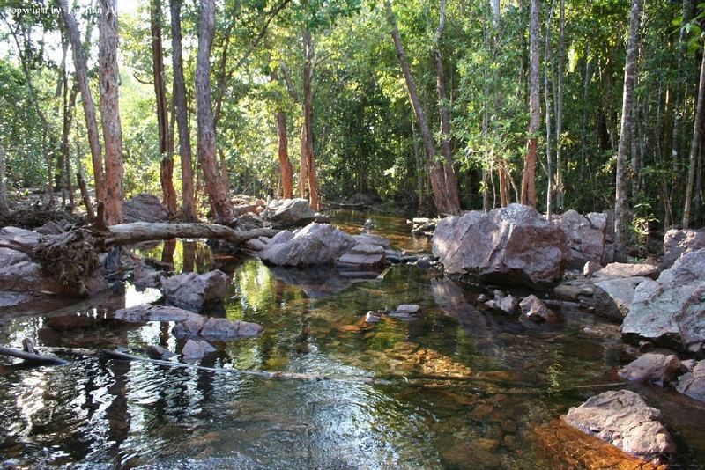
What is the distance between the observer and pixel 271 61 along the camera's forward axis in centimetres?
1931

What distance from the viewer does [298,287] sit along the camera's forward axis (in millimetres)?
10281

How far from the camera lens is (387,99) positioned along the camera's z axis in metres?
29.9

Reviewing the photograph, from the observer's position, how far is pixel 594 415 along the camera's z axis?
14.4ft

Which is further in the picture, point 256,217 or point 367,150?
point 367,150

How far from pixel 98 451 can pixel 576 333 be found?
594cm

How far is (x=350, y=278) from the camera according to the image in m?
11.2

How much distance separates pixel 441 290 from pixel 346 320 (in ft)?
9.25

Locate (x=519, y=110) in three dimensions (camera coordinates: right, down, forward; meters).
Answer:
(4.11, -3.07, 12.88)

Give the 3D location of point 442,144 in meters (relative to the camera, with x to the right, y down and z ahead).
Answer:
(3.43, -3.43, 19.88)

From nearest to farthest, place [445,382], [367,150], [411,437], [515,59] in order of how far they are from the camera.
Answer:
[411,437] < [445,382] < [515,59] < [367,150]

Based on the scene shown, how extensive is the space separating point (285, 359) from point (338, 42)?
17230 millimetres

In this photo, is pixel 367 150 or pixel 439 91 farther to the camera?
pixel 367 150

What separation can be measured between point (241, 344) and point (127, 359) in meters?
1.35

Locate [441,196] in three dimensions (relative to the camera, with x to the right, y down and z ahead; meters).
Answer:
(3.35, -1.45, 19.80)

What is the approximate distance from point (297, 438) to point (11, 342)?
4091mm

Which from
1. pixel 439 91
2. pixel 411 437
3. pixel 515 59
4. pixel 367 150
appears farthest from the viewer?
pixel 367 150

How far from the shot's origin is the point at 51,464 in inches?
143

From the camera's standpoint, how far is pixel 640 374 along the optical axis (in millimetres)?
5449

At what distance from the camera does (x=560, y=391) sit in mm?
5184

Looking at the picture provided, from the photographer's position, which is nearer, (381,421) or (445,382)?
(381,421)

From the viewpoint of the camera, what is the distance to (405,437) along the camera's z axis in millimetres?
4246

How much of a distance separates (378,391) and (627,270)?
5.41 meters
